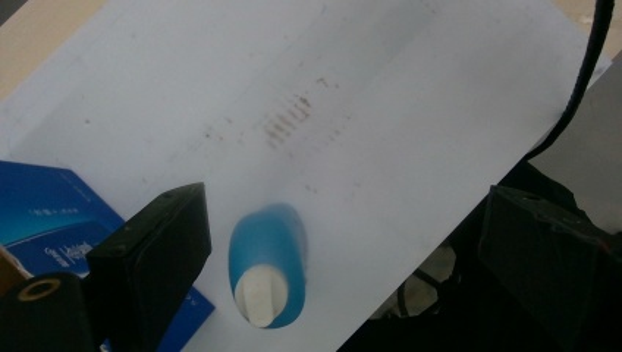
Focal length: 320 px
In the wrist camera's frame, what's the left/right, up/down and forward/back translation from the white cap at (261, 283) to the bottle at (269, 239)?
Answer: right 0 mm, up 20 mm, forward 33 mm
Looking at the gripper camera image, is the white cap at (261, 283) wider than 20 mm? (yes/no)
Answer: yes
